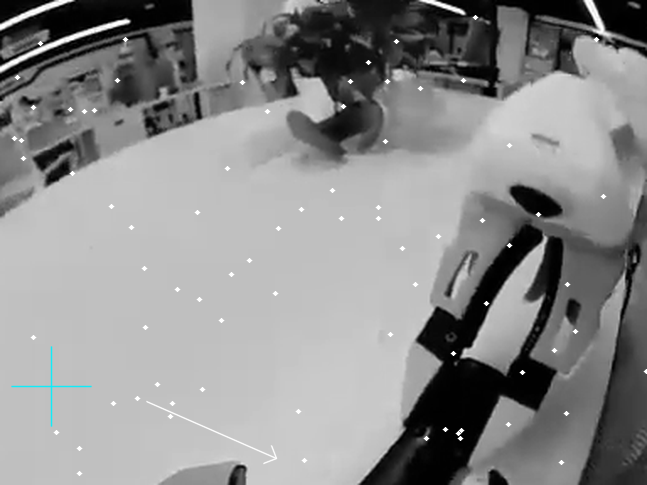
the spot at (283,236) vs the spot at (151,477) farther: the spot at (283,236)
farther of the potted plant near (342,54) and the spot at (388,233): the potted plant near (342,54)
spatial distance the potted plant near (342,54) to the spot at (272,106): 61.6 cm
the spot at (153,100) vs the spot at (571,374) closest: the spot at (571,374)
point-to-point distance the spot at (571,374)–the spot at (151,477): 28.9 cm
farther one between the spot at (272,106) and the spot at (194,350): the spot at (272,106)
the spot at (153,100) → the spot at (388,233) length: 269.5 cm
